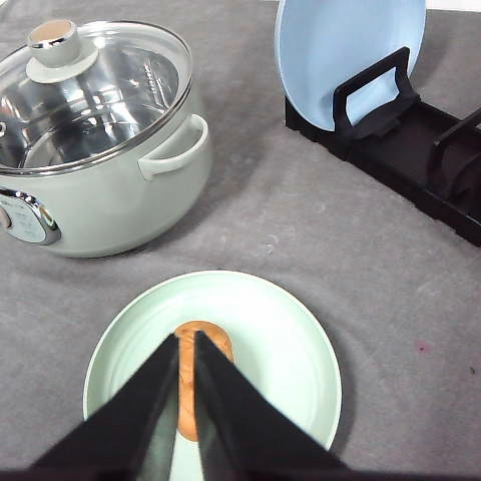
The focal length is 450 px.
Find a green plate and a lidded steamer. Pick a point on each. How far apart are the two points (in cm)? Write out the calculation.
Green plate: at (277, 330), depth: about 38.6 cm
Lidded steamer: at (96, 159), depth: about 38.0 cm
Offset across the image: about 21.0 cm
Depth offset = 38.6 - 38.0 = 0.6 cm
Distance = sqrt(offset across the image^2 + depth offset^2) = sqrt(21.0^2 + 0.6^2) = 21.0 cm
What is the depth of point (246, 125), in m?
0.575
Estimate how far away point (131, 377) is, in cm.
8.4
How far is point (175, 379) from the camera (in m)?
0.093
